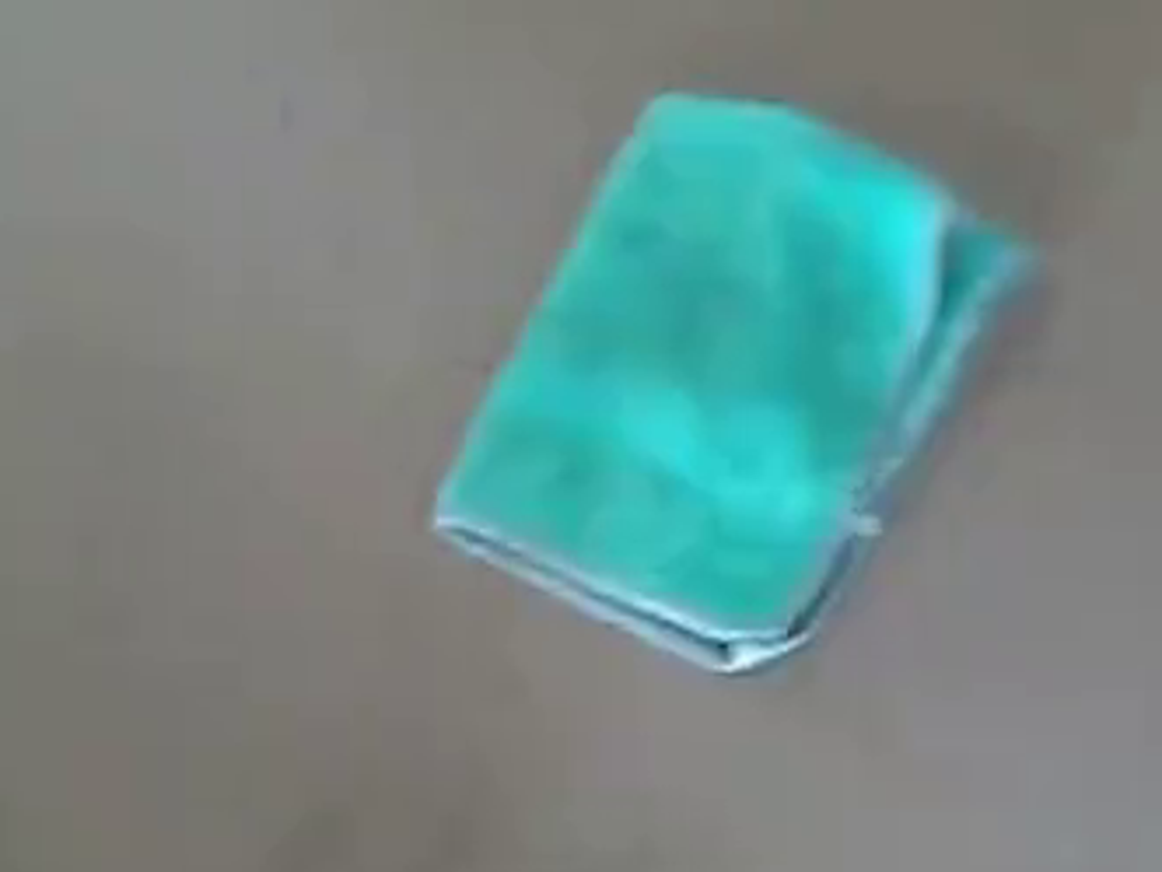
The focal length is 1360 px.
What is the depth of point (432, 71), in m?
0.440
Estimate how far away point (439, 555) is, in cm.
39.3
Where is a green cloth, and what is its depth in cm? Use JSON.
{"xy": [761, 320], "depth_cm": 37.1}
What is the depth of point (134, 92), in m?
0.471
